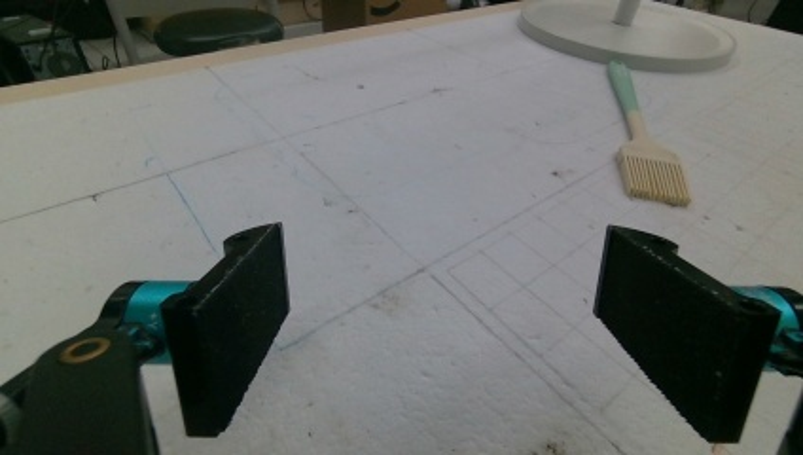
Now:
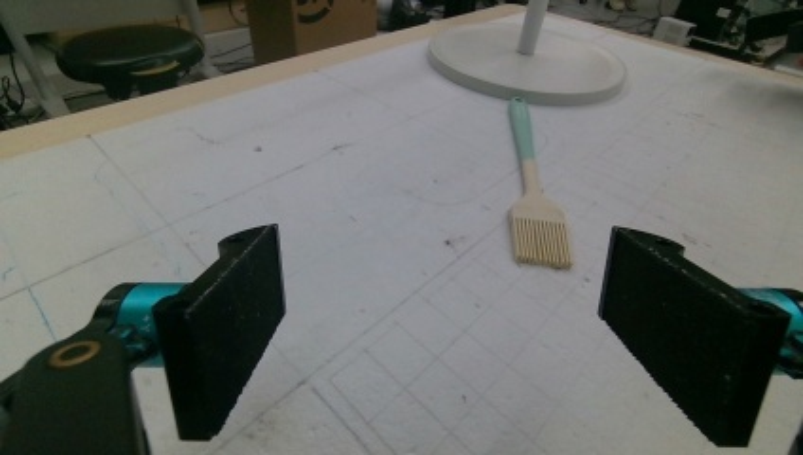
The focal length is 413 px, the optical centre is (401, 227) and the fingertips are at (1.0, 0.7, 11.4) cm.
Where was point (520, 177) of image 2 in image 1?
[625, 127]
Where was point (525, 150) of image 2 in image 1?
[629, 104]
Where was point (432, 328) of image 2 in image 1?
[547, 241]
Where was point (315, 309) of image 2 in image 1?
[428, 214]
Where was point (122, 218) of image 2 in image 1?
[242, 129]
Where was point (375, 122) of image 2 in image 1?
[472, 73]
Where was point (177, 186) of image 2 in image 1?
[288, 109]
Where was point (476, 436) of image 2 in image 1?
[601, 333]
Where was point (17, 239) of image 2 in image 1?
[155, 138]
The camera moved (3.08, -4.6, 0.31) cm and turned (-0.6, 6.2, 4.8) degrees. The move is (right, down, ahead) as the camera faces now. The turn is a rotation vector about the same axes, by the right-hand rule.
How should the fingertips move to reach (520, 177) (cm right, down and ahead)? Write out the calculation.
Match in image 1: (625, 127)
Lens distortion: small
Corrected for the turn = (625, 127) rotated by (0.6, -6.2, -4.8) degrees = (562, 112)
Parallax in y = 112 − 177 = -65 px
Pixels from centre = 112 − 227 = -115 px
Depth = (focal length × move down − pixels from centre × move ahead) ÷ parallax = (413 × (-4.6) − (-115) × 0.31) ÷ (-65) = (-1899.8 − (-35.65)) ÷ (-65) = -1864.15 ÷ (-65) = 28.7 cm
Right of the camera = (x − centre x) × depth ÷ focal length = (520 − 401) × 28.7 ÷ 413 = 8.3 cm
Down from the camera = (y − centre y) × depth ÷ focal length = (177 − 227) × 28.7 ÷ 413 = -3.5 cm
Offset = (right, down, depth) − fingertips = (8.3, -3.5, 28.7) − (1.0, 0.7, 11.4) = (7.3, -4.2, 17.3) cm
Would the fingertips close on that exact spot? no
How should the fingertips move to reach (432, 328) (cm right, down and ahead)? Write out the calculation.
Match in image 1: (547, 241)
Lens distortion: small
Corrected for the turn = (547, 241) rotated by (0.6, -6.2, -4.8) degrees = (499, 226)
Parallax in y = 226 − 328 = -102 px
Pixels from centre = 226 − 227 = -1 px
Depth = (focal length × move down − pixels from centre × move ahead) ÷ parallax = (413 × (-4.6) − (-1) × 0.31) ÷ (-102) = (-1899.8 − (-0.31)) ÷ (-102) = -1899.49 ÷ (-102) = 18.6 cm
Right of the camera = (x − centre x) × depth ÷ focal length = (432 − 401) × 18.6 ÷ 413 = 1.4 cm
Down from the camera = (y − centre y) × depth ÷ focal length = (328 − 227) × 18.6 ÷ 413 = 4.5 cm
Offset = (right, down, depth) − fingertips = (1.4, 4.5, 18.6) − (1.0, 0.7, 11.4) = (0.4, 3.8, 7.2) cm
Would the fingertips close on that exact spot? no
